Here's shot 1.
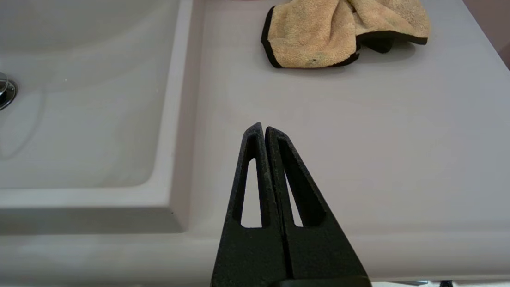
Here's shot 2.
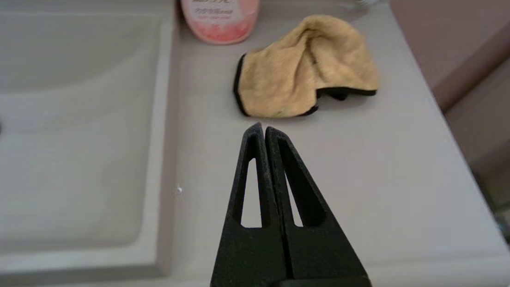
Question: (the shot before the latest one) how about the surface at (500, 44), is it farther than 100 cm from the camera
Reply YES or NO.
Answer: NO

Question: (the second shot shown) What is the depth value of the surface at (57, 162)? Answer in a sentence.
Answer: The surface at (57, 162) sits about 37.2 cm away.

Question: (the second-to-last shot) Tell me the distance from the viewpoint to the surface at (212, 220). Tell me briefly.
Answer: 24.1 cm or so.

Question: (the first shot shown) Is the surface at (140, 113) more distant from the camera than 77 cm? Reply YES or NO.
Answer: NO

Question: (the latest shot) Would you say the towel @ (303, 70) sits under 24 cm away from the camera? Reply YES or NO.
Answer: NO

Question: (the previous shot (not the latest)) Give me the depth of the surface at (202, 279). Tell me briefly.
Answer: Looks like 22.3 cm.

